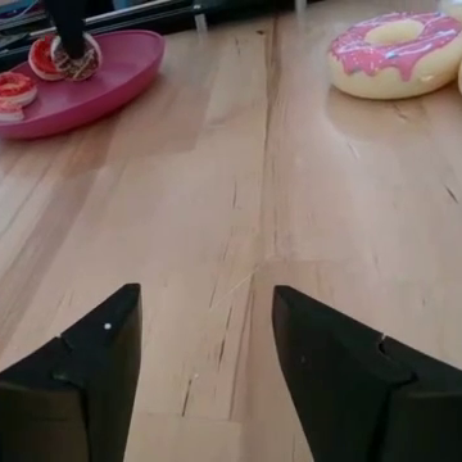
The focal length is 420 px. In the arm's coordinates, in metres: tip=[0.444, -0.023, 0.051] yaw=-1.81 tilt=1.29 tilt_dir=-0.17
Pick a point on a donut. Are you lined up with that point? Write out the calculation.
Donut: at (394, 57)
Where the gripper would land, going straight down: (238, 415)
Error right in the picture ~ 0.122 m
Error up in the picture ~ 0.179 m
Picture right, in the arm's axes = (cos(yaw), sin(yaw)) = (cos(-1.81), sin(-1.81)) = (-0.237, -0.972)
Picture up, in the arm's axes = (-sin(yaw), cos(yaw)) = (0.972, -0.237)
Move = error right * picture right + error up * picture up = 0.122 * (-0.237, -0.972) + 0.179 * (0.972, -0.237) = (0.145, -0.161) m
Goal = tip + move = (0.444, -0.023) + (0.145, -0.161) = (0.589, -0.184) m
Length of the move = sqrt(0.145**2 + (-0.161)**2) = 0.217 m
Lined up (within 0.02 m)? 0.217 >= 0.02, so no
